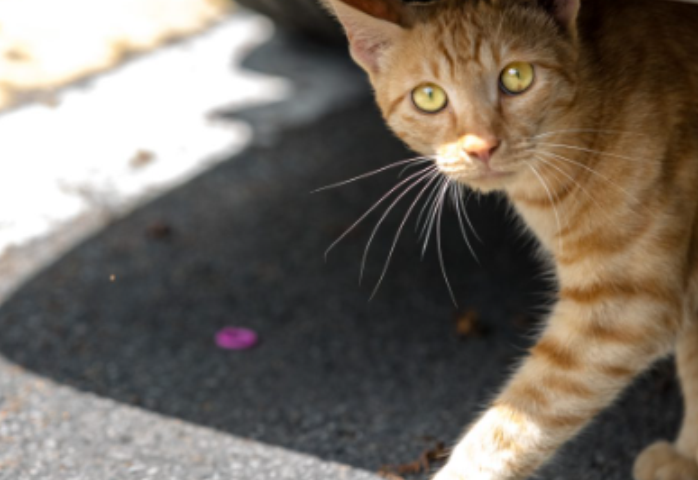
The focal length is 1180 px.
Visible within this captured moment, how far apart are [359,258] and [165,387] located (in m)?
0.79

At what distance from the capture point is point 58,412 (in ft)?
8.20

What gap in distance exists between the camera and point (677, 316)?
7.12 ft

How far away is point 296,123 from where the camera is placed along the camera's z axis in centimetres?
392

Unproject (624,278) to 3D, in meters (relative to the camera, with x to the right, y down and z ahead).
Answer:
(0.49, 0.07, 2.14)

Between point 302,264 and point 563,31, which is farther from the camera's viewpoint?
point 302,264

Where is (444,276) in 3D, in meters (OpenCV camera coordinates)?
(0.24, 0.09, 3.00)

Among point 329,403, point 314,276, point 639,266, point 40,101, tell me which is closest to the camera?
point 639,266

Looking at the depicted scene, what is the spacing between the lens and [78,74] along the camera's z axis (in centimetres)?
406

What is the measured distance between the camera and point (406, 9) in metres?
2.24

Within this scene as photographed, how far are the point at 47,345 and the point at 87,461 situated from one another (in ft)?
1.65

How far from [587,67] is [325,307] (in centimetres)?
104

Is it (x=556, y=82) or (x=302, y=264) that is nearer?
(x=556, y=82)

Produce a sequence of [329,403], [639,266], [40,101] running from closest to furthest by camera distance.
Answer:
1. [639,266]
2. [329,403]
3. [40,101]

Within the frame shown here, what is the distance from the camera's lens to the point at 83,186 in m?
3.45

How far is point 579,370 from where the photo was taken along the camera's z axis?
216 centimetres

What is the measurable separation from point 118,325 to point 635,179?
1342 mm

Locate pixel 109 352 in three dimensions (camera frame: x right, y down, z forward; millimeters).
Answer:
(-566, 266, 2754)

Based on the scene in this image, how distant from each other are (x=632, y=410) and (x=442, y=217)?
0.98 m

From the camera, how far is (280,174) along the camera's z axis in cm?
363

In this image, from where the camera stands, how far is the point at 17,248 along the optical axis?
312cm

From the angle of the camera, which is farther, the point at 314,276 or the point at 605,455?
the point at 314,276

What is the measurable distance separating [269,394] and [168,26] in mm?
2248
